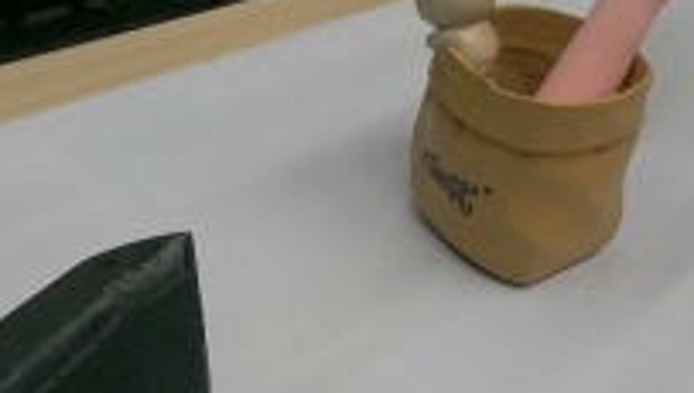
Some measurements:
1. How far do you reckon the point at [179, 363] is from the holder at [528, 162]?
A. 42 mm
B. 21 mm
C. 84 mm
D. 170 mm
D.
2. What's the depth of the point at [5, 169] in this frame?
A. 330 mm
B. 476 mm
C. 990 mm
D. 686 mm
A.
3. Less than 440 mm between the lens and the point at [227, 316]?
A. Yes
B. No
A.
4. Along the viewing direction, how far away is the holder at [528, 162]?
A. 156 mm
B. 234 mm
B.
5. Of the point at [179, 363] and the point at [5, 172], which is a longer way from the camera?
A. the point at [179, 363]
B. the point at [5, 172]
B.
